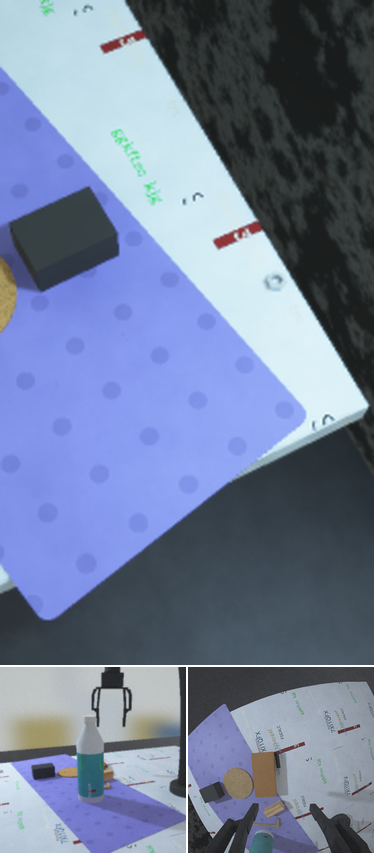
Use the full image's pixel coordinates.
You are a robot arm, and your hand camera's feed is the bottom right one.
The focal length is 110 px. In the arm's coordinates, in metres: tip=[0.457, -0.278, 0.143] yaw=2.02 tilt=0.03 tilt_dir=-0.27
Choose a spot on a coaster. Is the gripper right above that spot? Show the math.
Coaster: pixel (238, 783)
Spot straight below the gripper: (283, 781)
Offset right in the picture ≈ -0.126 m
Offset up in the picture ≈ -0.012 m
Picture right, in the arm's axes = (cos(yaw), sin(yaw)) = (cos(2.02), sin(2.02)) = (-0.434, 0.901)
Picture up, in the arm's axes = (-sin(yaw), cos(yaw)) = (-0.901, -0.434)
Move = offset right × picture right + offset up × picture up = -0.126 × (-0.434, 0.901) + (-0.012) × (-0.901, -0.434) = (0.065, -0.108) m
New position = tip + move = (0.457, -0.278) + (0.065, -0.108) = (0.522, -0.386) m
Distance to move = √(0.065² + (-0.108)²) = 0.126 m
Lined up (within 0.02 m)? 0.126 ≥ 0.02, so no
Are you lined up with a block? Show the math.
Block: pixel (264, 774)
Spot straight below the gripper: (283, 781)
Offset right in the picture ≈ -0.046 m
Offset up in the picture ≈ 0.023 m
Picture right, in the arm's axes = (cos(yaw), sin(yaw)) = (cos(2.02), sin(2.02)) = (-0.434, 0.901)
Picture up, in the arm's axes = (-sin(yaw), cos(yaw)) = (-0.901, -0.434)
Move = offset right × picture right + offset up × picture up = -0.046 × (-0.434, 0.901) + 0.023 × (-0.901, -0.434) = (-0.001, -0.051) m
New position = tip + move = (0.457, -0.278) + (-0.001, -0.051) = (0.456, -0.329) m
Distance to move = √((-0.001)² + (-0.051)²) = 0.051 m
Lined up (within 0.02 m)? 0.051 ≥ 0.02, so no
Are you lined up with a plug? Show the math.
Plug: pixel (278, 762)
Spot straight below the gripper: (283, 781)
Offset right in the picture ≈ -0.015 m
Offset up in the picture ≈ 0.053 m
Picture right, in the arm's axes = (cos(yaw), sin(yaw)) = (cos(2.02), sin(2.02)) = (-0.434, 0.901)
Picture up, in the arm's axes = (-sin(yaw), cos(yaw)) = (-0.901, -0.434)
Move = offset right × picture right + offset up × picture up = -0.015 × (-0.434, 0.901) + 0.053 × (-0.901, -0.434) = (-0.041, -0.037) m
New position = tip + move = (0.457, -0.278) + (-0.041, -0.037) = (0.416, -0.315) m
Distance to move = √((-0.041)² + (-0.037)²) = 0.055 m
Lined up (within 0.02 m)? 0.055 ≥ 0.02, so no
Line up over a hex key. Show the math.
Hex key: pixel (266, 825)
Spot straight below the gripper: (283, 781)
Offset right in the picture ≈ -0.046 m
Offset up in the picture ≈ -0.144 m
Picture right, in the arm's axes = (cos(yaw), sin(yaw)) = (cos(2.02), sin(2.02)) = (-0.434, 0.901)
Picture up, in the arm's axes = (-sin(yaw), cos(yaw)) = (-0.901, -0.434)
Move = offset right × picture right + offset up × picture up = -0.046 × (-0.434, 0.901) + (-0.144) × (-0.901, -0.434) = (0.150, 0.021) m
New position = tip + move = (0.457, -0.278) + (0.150, 0.021) = (0.607, -0.257) m
Distance to move = √(0.150² + 0.021²) = 0.151 m
Already lined up (within 0.02 m)? 0.151 ≥ 0.02, so no
